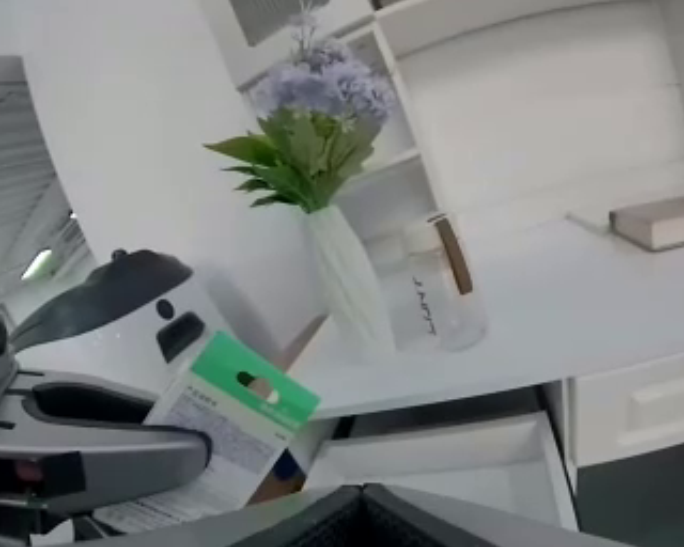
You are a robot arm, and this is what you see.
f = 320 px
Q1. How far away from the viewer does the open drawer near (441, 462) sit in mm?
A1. 402

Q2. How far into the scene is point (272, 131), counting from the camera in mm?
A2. 327

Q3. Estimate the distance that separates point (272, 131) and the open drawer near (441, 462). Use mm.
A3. 476

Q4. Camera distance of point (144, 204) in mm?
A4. 1079

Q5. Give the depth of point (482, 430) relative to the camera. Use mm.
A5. 367

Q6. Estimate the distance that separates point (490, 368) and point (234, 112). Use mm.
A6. 923

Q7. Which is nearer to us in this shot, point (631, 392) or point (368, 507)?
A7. point (368, 507)

